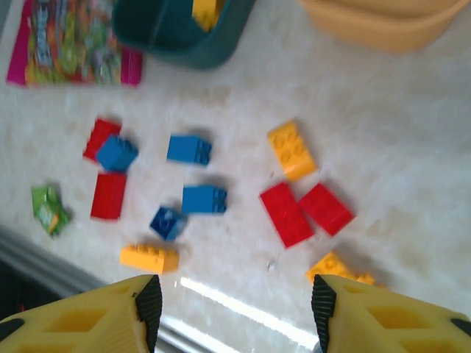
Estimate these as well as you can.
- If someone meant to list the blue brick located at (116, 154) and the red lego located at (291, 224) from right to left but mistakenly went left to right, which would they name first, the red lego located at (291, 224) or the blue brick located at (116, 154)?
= the blue brick
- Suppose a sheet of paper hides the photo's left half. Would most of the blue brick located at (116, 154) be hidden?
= yes
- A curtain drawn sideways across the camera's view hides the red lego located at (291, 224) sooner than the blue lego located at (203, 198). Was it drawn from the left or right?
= right
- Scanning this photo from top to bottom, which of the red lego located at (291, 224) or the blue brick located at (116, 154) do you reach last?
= the red lego
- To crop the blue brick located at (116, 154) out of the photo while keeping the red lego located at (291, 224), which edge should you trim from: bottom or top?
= top
